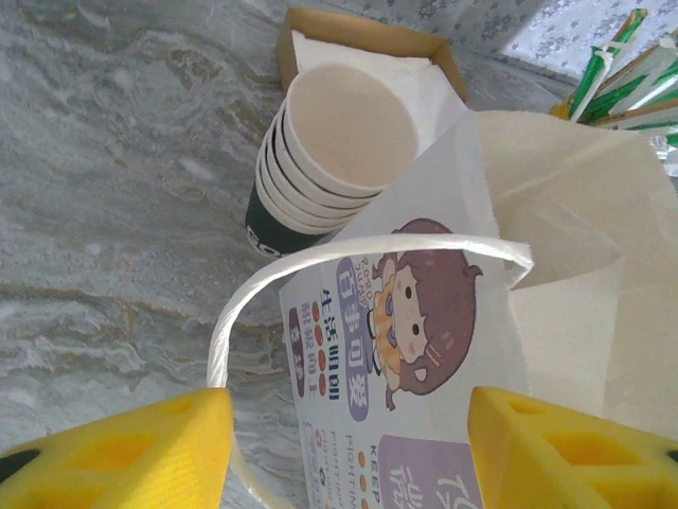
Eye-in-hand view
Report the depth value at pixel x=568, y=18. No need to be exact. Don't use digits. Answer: six hundred twenty-four millimetres
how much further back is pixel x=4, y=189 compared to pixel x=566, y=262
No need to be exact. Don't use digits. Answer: eighty-six millimetres
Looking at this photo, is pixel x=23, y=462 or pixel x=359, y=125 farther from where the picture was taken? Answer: pixel x=359, y=125
